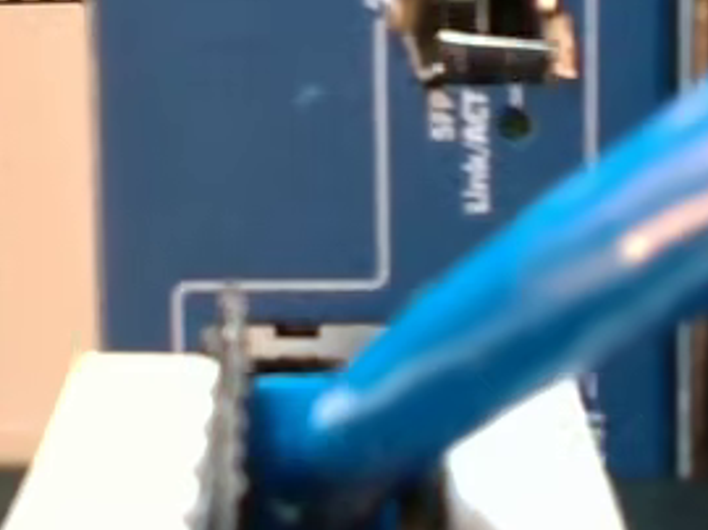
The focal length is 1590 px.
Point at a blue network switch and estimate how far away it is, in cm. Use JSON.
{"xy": [281, 158], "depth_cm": 11.6}
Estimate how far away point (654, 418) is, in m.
0.117
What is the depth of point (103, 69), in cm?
11.7
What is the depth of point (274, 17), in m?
0.115
